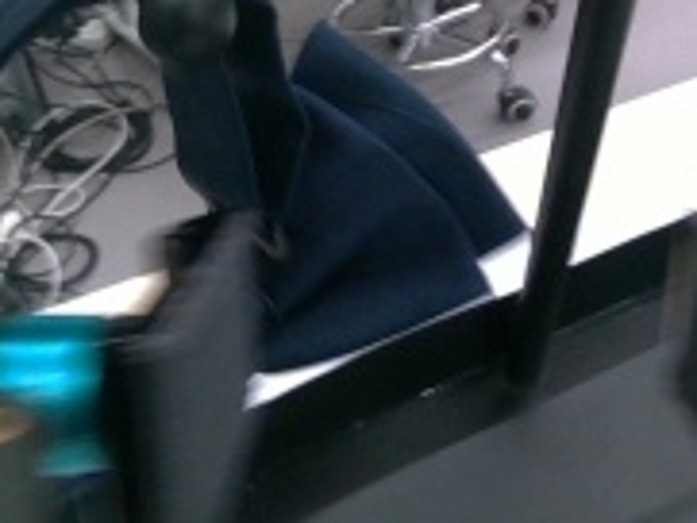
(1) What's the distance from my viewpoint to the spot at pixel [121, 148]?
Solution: 1.52 meters
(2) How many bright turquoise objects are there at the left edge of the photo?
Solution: Just one
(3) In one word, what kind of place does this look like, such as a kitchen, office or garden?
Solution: Office
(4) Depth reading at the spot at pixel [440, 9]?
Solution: 1.73 meters
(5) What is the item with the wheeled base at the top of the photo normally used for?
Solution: It is a chair, normally used for sitting on.
